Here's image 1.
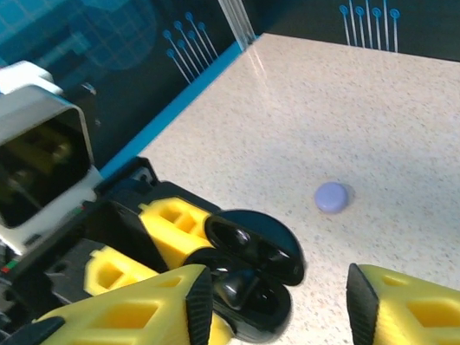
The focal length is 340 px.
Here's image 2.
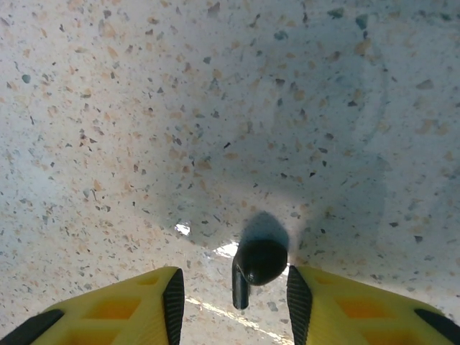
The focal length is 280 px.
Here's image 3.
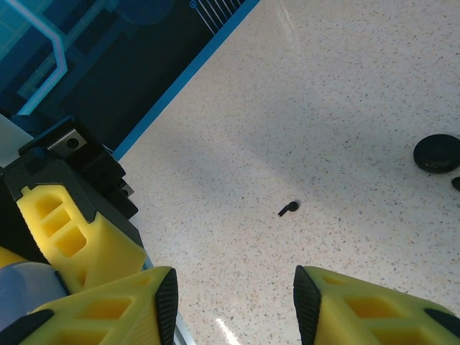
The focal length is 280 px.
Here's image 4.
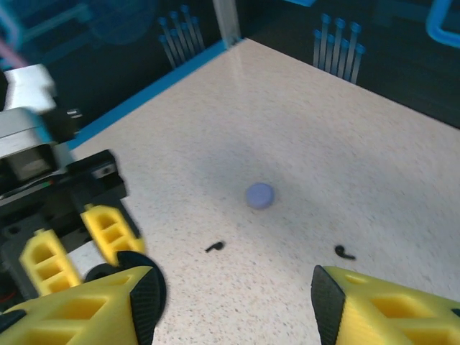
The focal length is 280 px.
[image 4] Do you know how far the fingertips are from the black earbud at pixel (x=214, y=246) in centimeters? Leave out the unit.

38.8

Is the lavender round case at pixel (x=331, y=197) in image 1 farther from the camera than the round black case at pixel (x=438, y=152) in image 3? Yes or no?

yes

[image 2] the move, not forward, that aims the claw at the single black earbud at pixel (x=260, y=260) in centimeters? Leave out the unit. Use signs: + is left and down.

[-0.8, -0.8]

